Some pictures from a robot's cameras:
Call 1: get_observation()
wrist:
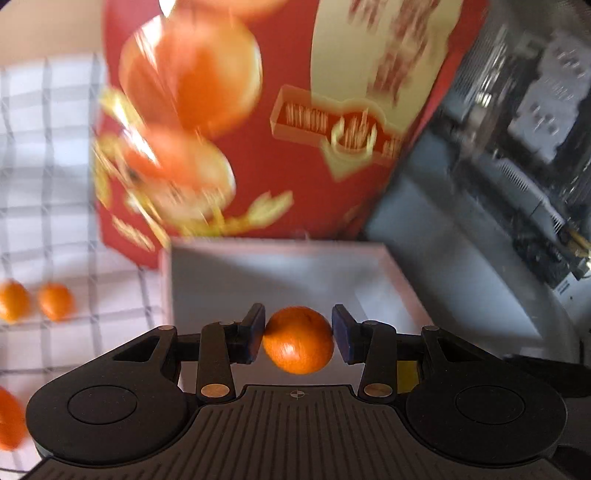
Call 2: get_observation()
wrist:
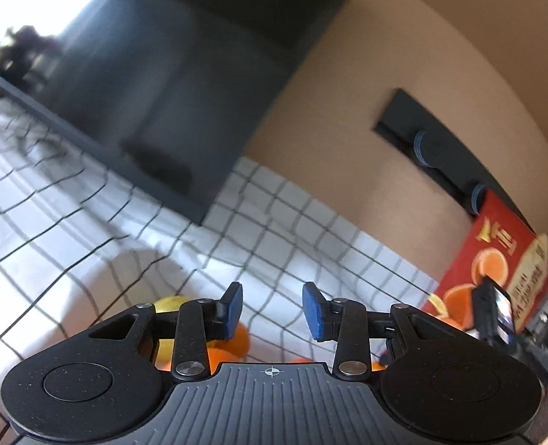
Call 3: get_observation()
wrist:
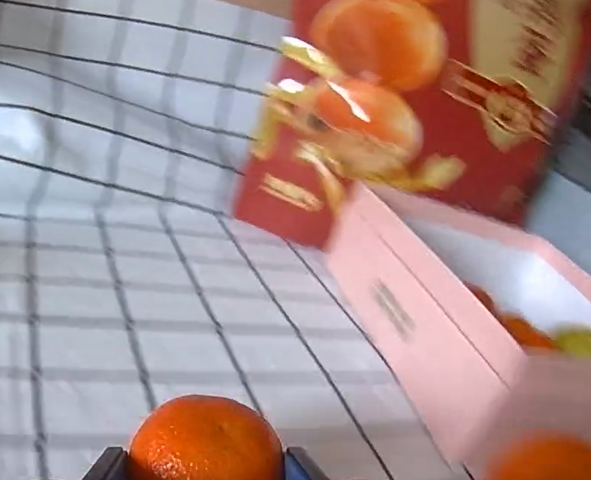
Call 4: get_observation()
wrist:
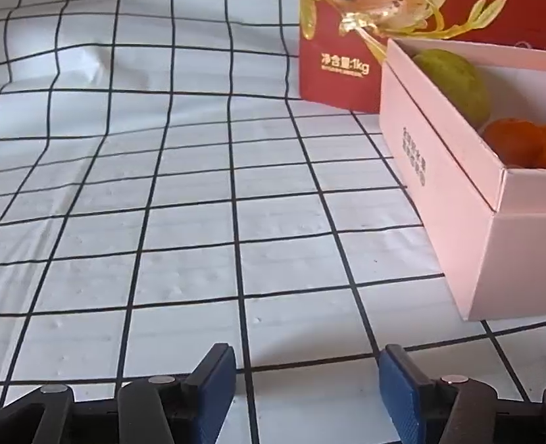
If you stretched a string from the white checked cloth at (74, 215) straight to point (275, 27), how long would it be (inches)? 10
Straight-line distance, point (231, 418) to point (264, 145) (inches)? 8
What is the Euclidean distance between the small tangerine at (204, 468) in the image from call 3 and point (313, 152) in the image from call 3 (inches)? 12
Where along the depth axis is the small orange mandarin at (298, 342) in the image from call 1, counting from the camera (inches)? 5
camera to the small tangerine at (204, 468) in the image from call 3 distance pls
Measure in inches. 5
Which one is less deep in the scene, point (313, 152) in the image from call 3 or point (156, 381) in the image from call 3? point (156, 381) in the image from call 3
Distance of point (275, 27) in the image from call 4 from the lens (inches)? 16
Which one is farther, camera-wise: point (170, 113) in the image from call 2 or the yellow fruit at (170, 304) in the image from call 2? point (170, 113) in the image from call 2
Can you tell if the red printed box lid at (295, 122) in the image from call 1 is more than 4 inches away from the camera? Yes
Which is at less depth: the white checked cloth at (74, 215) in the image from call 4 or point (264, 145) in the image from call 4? white checked cloth at (74, 215) in the image from call 4
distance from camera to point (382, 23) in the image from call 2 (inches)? 14
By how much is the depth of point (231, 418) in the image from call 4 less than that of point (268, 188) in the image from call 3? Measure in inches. 11
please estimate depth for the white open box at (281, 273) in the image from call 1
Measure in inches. 9
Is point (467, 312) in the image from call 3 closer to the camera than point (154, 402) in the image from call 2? No
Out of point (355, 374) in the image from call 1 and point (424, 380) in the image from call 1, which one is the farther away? point (355, 374) in the image from call 1
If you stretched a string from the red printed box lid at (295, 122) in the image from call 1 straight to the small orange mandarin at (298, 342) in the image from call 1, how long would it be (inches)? 5
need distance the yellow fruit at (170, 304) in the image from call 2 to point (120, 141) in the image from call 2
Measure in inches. 7
